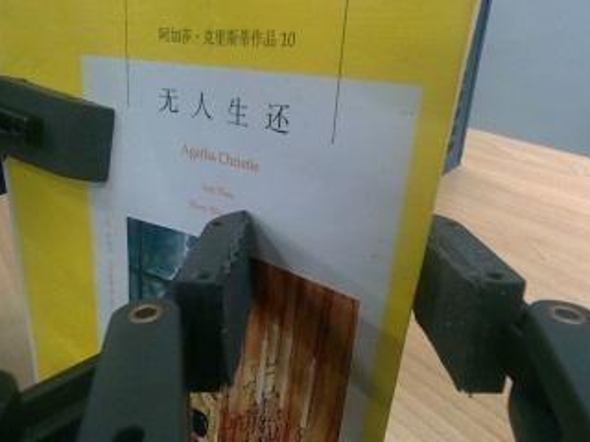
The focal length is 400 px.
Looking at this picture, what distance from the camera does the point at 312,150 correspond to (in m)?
0.083

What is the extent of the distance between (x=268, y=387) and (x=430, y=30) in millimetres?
87

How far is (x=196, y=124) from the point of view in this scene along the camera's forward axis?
9.3 cm

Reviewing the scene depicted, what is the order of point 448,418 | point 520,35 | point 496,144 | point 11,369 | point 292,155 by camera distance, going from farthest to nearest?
point 520,35 > point 496,144 > point 11,369 > point 448,418 > point 292,155

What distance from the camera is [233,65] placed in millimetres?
86

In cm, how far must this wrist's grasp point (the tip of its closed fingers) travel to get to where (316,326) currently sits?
2.8

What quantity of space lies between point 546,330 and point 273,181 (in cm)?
5.7

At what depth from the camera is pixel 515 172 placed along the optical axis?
43.7 cm

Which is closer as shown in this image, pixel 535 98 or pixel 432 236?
pixel 432 236

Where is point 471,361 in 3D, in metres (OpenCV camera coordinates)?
(0.032, 0.025, 0.072)

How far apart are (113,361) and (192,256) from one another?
2.5cm

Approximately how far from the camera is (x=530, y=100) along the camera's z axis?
1.713 metres

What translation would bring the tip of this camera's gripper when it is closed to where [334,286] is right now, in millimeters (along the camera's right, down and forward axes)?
(-1, 8, -25)

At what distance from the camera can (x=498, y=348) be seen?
0.071 m

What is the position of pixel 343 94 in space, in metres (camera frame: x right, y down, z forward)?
(0.009, -0.024, 0.077)

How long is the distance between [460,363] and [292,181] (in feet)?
0.159

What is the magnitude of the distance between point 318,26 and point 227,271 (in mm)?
49

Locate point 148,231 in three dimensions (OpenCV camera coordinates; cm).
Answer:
(-4.1, 0.3, 11.1)

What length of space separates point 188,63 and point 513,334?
0.085 meters

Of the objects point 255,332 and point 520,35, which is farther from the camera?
point 520,35

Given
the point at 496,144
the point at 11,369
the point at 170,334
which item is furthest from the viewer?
the point at 496,144

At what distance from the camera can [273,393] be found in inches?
3.97

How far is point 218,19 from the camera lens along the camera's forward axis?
8.4 centimetres

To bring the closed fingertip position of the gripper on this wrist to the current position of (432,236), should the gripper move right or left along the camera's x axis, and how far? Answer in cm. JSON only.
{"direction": "right", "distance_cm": 2.0}

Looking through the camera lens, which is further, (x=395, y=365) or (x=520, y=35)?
(x=520, y=35)

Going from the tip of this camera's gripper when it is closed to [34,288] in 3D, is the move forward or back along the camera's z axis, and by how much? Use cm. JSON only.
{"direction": "forward", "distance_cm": 5.0}

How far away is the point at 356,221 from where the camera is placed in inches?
3.21
